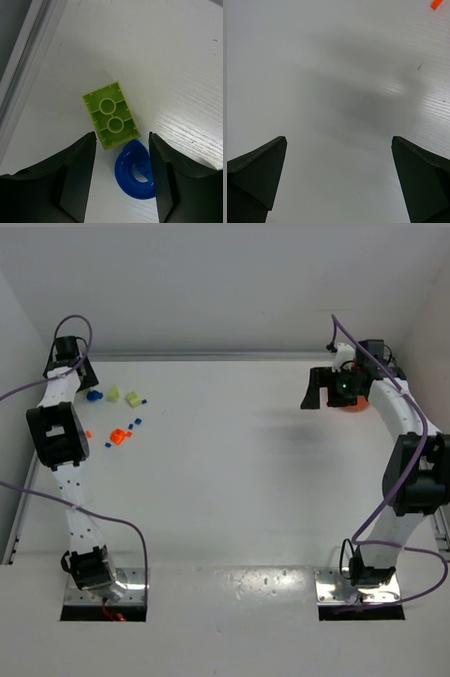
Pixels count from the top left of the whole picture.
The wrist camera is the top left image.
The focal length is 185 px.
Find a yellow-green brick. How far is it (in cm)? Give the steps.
Location: (110, 115)
Endpoints: (99, 88), (122, 143)
Size in the image = sqrt((122 - 99)^2 + (143 - 88)^2) = 60 px
True size ≈ 4.7 cm
Distance = focal length * true size / size in the image = 185 * 4.7 / 60 = 14.5 cm
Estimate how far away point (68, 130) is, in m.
0.17
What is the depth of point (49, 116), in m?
0.17
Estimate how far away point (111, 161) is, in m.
0.17
